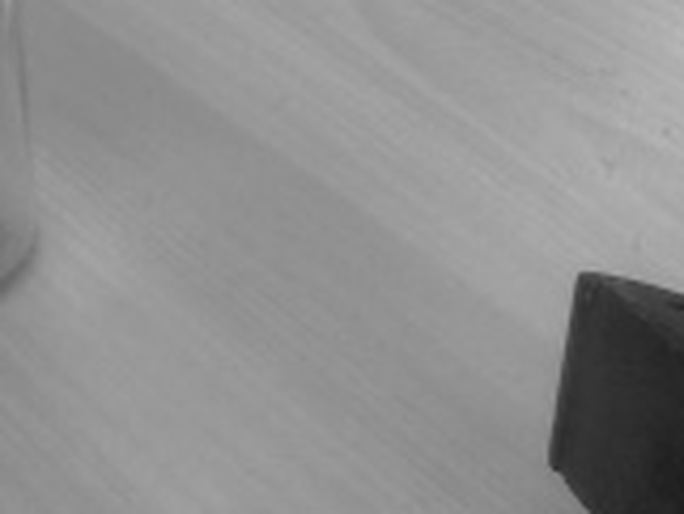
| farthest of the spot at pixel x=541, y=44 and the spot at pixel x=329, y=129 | the spot at pixel x=541, y=44 |
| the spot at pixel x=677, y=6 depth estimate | 28 cm |
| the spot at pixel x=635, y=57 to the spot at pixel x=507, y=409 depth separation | 8 cm |
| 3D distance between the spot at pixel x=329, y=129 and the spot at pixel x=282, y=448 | 9 cm |
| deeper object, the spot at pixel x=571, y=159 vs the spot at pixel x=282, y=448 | the spot at pixel x=571, y=159 |
